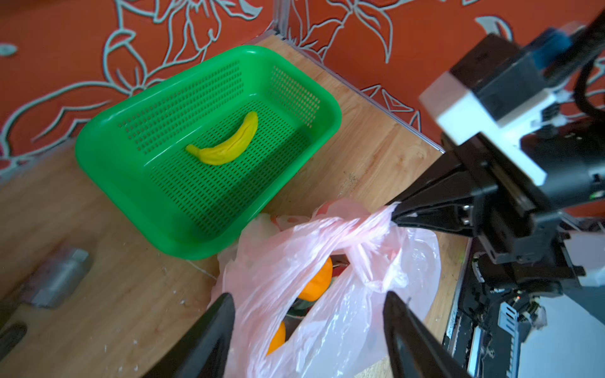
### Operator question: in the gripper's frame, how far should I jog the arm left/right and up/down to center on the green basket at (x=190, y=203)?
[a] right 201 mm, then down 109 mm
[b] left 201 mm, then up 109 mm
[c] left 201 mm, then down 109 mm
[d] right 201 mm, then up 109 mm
[c] left 201 mm, then down 109 mm

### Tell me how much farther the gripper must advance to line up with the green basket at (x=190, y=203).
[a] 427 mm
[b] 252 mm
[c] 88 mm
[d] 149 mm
[b] 252 mm

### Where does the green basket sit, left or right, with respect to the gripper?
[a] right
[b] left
[b] left

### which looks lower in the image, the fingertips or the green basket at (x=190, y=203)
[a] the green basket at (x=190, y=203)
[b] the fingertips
[b] the fingertips

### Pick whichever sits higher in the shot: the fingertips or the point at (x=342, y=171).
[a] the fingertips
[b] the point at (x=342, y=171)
[b] the point at (x=342, y=171)

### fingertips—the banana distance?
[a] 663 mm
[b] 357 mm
[b] 357 mm

